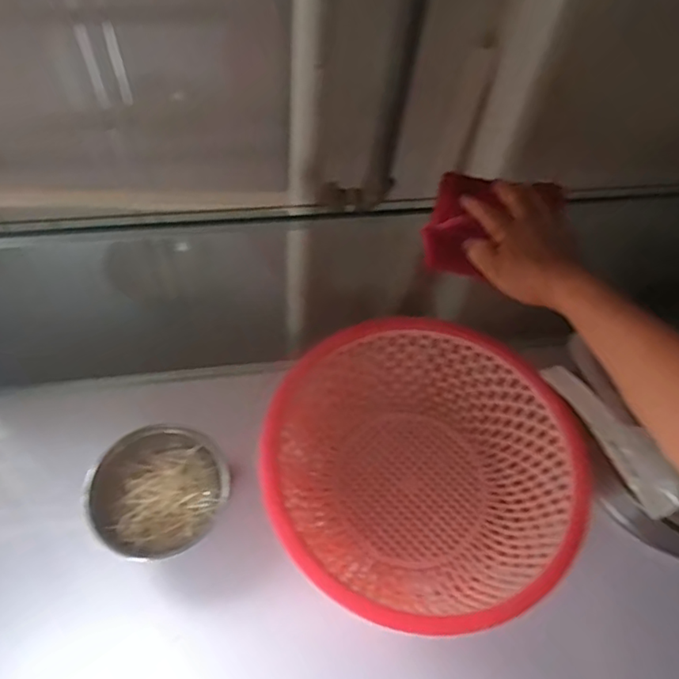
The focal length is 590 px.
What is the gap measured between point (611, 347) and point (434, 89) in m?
0.46

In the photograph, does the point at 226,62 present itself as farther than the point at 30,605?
Yes

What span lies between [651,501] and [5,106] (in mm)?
1015

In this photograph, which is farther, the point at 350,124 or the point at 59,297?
the point at 59,297

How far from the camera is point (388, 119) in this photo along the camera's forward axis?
0.58 meters

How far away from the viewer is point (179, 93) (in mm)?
990

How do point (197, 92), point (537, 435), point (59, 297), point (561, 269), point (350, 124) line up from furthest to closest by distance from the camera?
point (197, 92) > point (59, 297) > point (537, 435) > point (350, 124) > point (561, 269)

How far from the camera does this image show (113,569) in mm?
646

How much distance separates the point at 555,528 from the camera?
0.63 m

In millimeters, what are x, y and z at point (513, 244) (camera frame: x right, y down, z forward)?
(158, -86, 536)

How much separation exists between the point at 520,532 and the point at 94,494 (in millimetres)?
482

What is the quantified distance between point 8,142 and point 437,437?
2.604 feet

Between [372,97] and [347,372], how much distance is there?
0.33 metres

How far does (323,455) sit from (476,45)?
50.7cm

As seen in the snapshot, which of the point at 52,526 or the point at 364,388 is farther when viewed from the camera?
the point at 364,388

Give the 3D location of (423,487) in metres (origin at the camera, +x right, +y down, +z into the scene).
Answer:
(0.104, 0.184, 0.734)

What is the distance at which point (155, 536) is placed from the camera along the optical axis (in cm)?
66.7

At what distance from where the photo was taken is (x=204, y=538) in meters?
0.69

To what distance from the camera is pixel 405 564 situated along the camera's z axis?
2.215 feet

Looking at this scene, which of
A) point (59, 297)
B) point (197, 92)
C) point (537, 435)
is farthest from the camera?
point (197, 92)

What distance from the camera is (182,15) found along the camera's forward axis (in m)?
0.91

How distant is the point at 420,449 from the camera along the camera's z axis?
75.4 cm

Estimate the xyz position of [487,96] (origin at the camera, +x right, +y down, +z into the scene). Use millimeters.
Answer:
(171, -281, 683)
